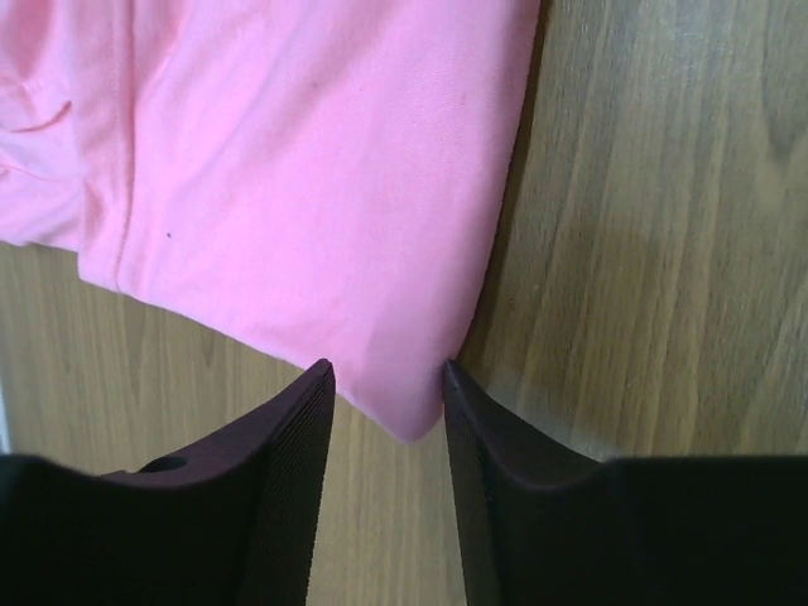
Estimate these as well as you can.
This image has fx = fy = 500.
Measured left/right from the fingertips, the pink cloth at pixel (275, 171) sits 4.1 cm left.
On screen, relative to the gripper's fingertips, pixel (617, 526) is lower.
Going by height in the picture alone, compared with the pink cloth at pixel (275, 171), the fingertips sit lower.
